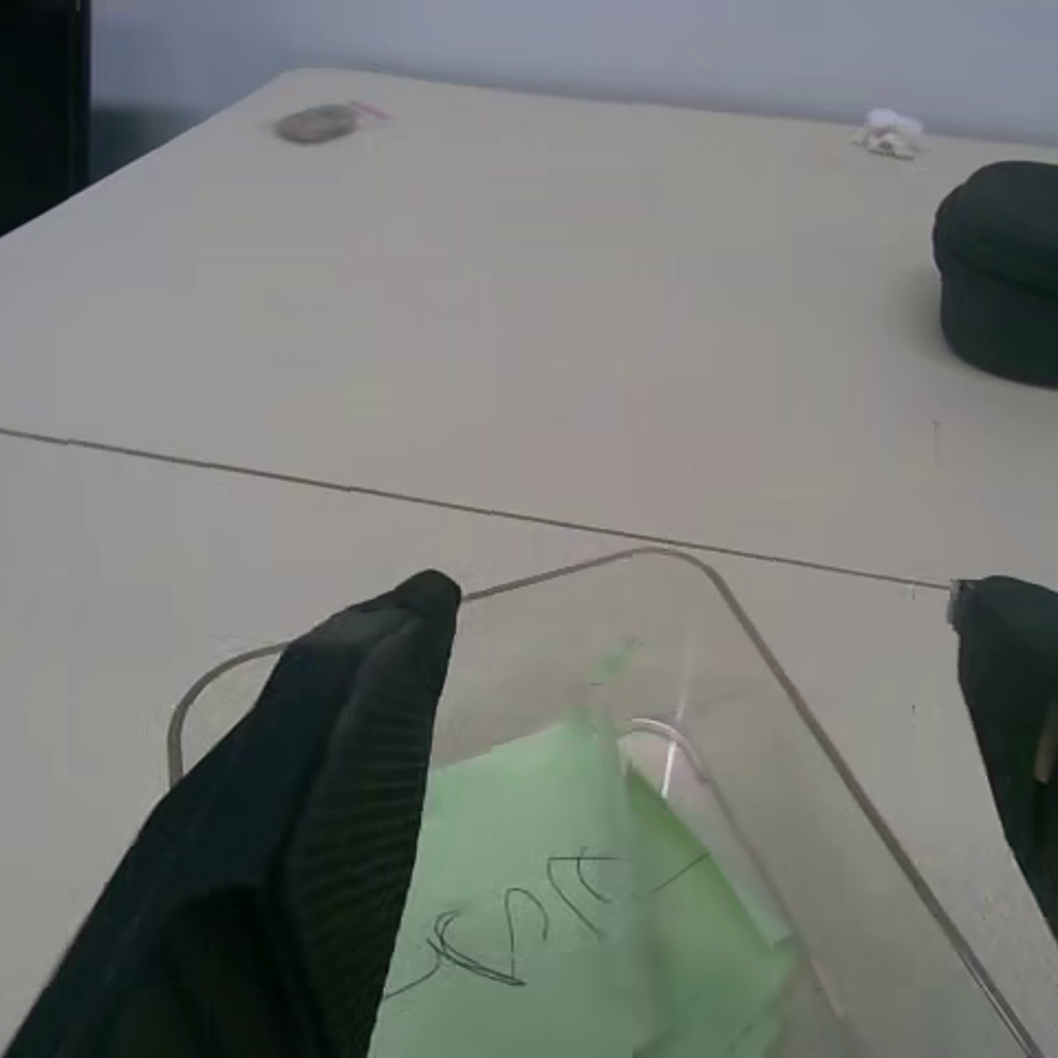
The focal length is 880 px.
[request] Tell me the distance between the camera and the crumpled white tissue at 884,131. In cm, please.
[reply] 53.2 cm.
